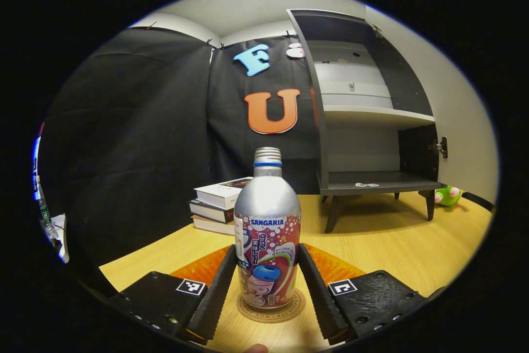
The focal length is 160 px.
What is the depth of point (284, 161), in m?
0.716
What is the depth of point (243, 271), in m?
0.114
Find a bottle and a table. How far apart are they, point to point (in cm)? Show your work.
Bottle: at (267, 230), depth ≈ 10.7 cm
Table: at (391, 245), depth ≈ 23.7 cm
Offset across the image ≈ 29.1 cm
Depth offset = 23.7 - 10.7 = 13.0 cm
Total distance = √(offset across the image² + depth offset²) = √(29.1² + 13.0²) = 31.9 cm
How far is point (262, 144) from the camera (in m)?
0.742
